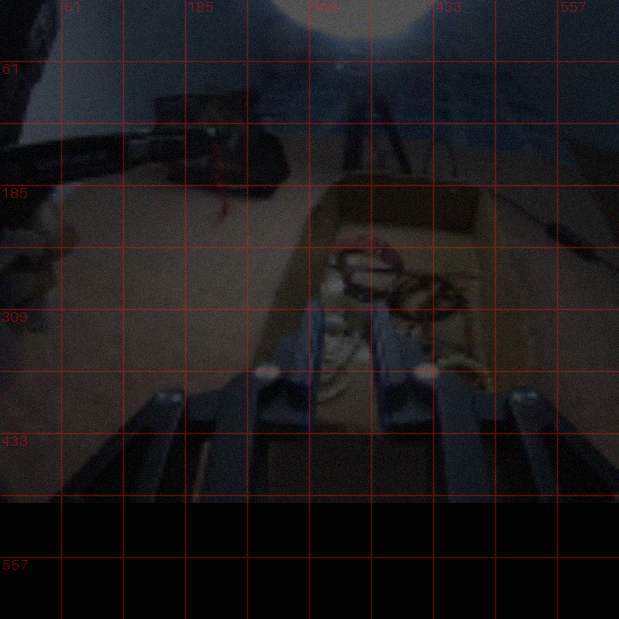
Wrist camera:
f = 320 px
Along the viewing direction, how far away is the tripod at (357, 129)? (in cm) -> 35.7cm
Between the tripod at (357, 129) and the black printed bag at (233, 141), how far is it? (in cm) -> 17.4cm
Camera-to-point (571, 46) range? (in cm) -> 89.3cm
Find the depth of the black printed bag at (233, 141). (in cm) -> 42.1cm
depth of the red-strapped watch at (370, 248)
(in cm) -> 25.9cm
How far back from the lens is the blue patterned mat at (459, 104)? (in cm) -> 73.0cm
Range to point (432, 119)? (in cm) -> 65.4cm
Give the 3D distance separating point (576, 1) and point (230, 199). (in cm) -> 167.3cm
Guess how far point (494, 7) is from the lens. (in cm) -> 95.7cm
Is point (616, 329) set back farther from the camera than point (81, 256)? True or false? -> False
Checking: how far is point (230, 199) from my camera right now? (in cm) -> 45.5cm
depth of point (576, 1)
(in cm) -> 72.7cm
